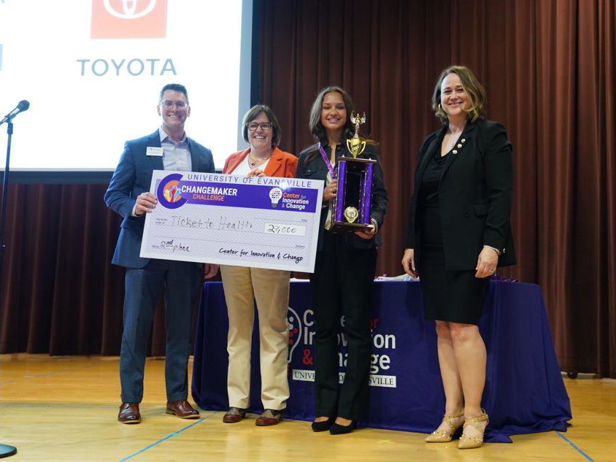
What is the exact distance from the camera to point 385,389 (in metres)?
2.74

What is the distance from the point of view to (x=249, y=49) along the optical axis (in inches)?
165

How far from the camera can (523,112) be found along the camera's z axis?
5.14m

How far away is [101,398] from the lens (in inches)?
138

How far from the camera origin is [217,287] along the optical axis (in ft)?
10.5

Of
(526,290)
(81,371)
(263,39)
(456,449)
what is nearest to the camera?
(456,449)

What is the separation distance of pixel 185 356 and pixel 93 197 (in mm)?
3522

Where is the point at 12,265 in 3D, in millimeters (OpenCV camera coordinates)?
(-2879, 334, 5906)

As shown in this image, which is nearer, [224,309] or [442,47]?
[224,309]

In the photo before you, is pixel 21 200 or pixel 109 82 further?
pixel 21 200

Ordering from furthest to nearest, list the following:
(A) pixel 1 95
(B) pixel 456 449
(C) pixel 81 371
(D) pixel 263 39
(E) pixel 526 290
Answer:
1. (D) pixel 263 39
2. (C) pixel 81 371
3. (A) pixel 1 95
4. (E) pixel 526 290
5. (B) pixel 456 449

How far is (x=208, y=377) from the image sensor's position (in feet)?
10.4

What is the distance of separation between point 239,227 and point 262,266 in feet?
0.73

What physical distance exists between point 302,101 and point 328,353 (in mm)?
3659

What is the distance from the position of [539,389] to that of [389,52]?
3.81 meters

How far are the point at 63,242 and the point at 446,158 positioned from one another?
4.58m

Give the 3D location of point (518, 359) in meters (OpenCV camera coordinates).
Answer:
(0.94, 0.57, 2.68)

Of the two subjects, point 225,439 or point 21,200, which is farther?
point 21,200

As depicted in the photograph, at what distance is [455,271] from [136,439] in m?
1.43

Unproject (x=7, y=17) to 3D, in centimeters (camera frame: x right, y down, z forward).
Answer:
(-207, -147, 418)

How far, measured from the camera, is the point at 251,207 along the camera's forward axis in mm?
2724

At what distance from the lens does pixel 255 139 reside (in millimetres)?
2857

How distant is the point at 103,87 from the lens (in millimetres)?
4160
